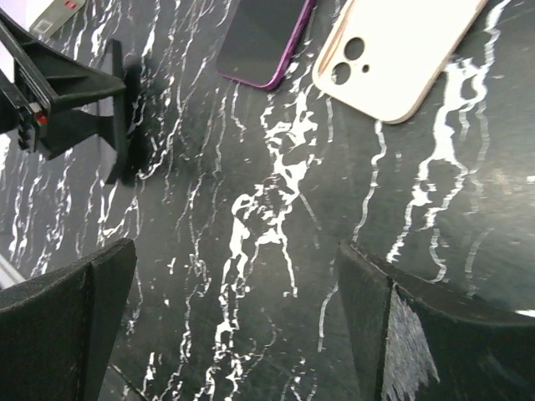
Give me the fingertip distance to the beige case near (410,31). Report lengths in cm. Number only.
17.5
Give me the fingertip distance to the phone near (262,37). Report lengths in cm. Number only.
20.3
